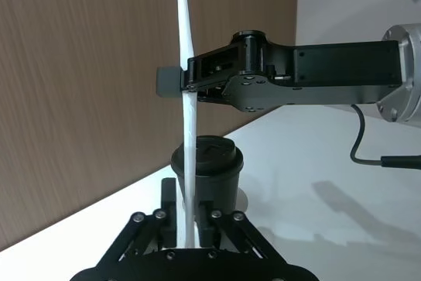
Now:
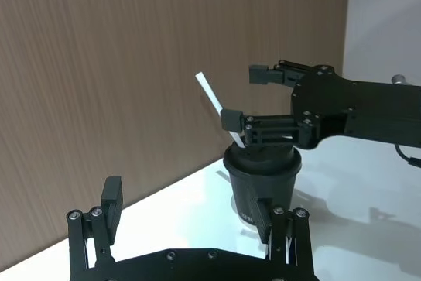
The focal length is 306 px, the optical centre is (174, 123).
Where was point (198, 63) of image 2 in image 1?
[151, 66]
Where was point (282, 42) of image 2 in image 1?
hidden
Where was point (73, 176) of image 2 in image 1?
[22, 179]
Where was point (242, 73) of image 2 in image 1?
hidden
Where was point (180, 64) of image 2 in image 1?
[133, 67]
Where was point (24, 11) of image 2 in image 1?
out of view
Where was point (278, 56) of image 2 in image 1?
hidden
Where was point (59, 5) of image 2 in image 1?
[4, 7]
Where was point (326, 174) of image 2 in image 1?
[274, 173]
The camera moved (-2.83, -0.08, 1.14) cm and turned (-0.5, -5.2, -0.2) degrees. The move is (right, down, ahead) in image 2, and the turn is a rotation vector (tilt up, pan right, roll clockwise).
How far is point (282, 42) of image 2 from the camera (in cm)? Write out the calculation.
In image 1: hidden, so can't triangulate
Depth by eye: about 56.4 cm
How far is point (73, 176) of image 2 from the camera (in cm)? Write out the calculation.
In image 1: (22, 179)
Lens distortion: small
Corrected for the turn = (22, 179) rotated by (0.5, 5.2, 0.2) degrees = (55, 174)
Shift in x = 55 - 73 = -18 px
Pixels from centre = 55 - 174 = -119 px
Depth = (focal length * move right - pixels from centre * move ahead) / shift = (306 * (-2.83) - (-119) * 1.14) / (-18) = (-865.98 - (-135.66)) / (-18) = -730.32 / (-18) = 40.6 cm
